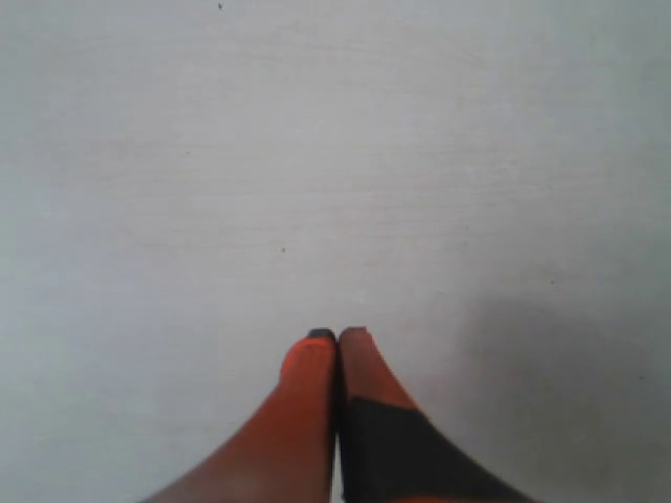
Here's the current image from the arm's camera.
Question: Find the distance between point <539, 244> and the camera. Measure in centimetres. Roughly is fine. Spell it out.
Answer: Twenty-four centimetres.

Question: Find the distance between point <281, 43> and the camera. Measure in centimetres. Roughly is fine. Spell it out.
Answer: Twenty-three centimetres.

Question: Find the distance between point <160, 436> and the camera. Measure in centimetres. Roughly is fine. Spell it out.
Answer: Twenty centimetres.

